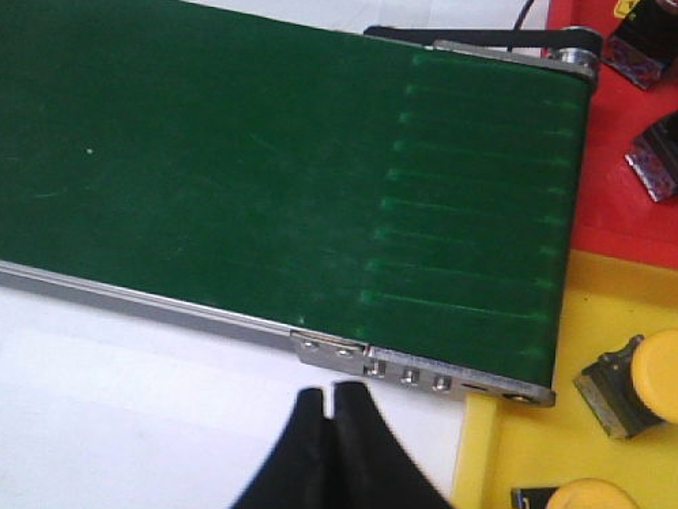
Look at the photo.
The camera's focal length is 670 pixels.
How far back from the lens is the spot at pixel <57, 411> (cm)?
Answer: 34.6 cm
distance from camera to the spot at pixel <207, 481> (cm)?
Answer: 33.4 cm
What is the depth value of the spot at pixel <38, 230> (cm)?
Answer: 30.1 cm
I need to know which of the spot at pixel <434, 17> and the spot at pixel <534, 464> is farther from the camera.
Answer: the spot at pixel <434, 17>
